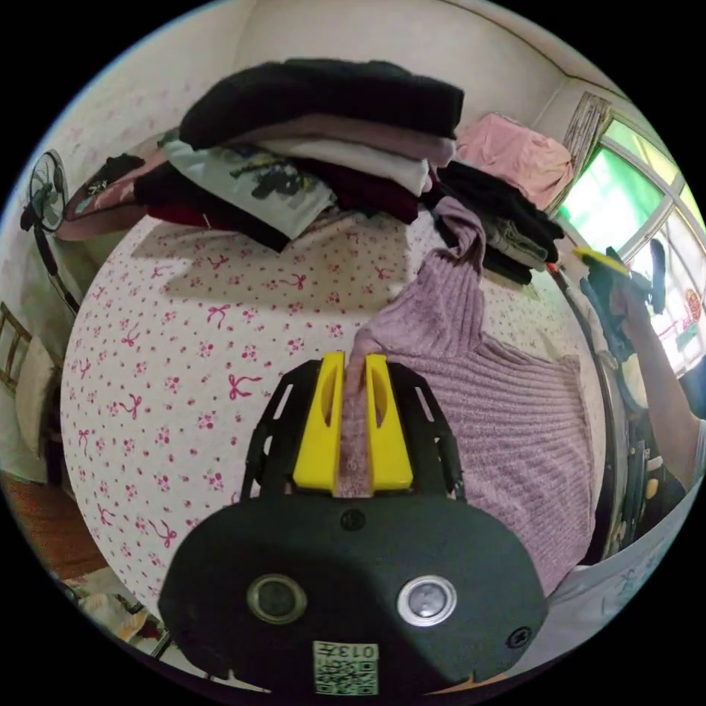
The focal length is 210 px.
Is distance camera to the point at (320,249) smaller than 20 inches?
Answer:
Yes
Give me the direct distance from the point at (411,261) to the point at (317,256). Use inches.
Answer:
Around 6.4 inches
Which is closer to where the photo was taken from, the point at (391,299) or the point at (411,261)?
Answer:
The point at (391,299)
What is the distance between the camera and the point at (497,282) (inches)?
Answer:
Around 15.9 inches
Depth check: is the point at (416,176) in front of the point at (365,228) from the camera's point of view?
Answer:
Yes
